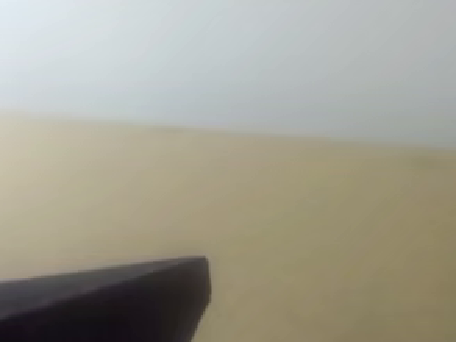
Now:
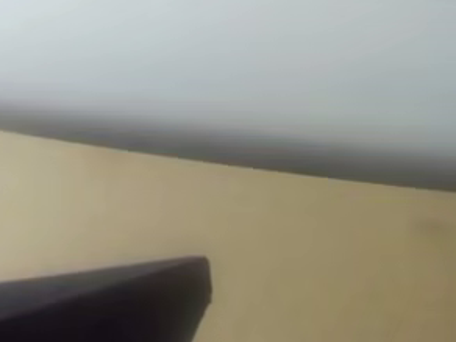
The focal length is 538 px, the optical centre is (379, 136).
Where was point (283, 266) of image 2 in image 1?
[300, 174]
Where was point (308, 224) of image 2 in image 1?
[323, 158]
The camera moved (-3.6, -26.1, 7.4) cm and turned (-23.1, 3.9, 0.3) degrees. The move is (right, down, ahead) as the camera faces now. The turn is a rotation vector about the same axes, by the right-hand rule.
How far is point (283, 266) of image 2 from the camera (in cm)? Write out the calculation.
In image 1: (300, 174)
Lens distortion: small
Corrected for the turn = (300, 174) rotated by (23.1, -3.9, -0.3) degrees = (256, -50)
Shift in y = -50 − 266 = -316 px
Pixels from centre = -50 − 136 = -186 px
Depth = (focal length × move down − pixels from centre × move ahead) / shift = (538 × (-26.1) − (-186) × 7.4) / (-316) = (-14041.8 − (-1376.4)) / (-316) = -12665.4 / (-316) = 40.1 cm
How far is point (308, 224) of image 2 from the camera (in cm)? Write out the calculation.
In image 1: (323, 158)
Lens distortion: small
Corrected for the turn = (323, 158) rotated by (23.1, -3.9, -0.3) degrees = (279, -69)
Shift in y = -69 − 224 = -293 px
Pixels from centre = -69 − 136 = -205 px
Depth = (focal length × move down − pixels from centre × move ahead) / shift = (538 × (-26.1) − (-205) × 7.4) / (-293) = (-14041.8 − (-1517)) / (-293) = -12524.8 / (-293) = 42.7 cm
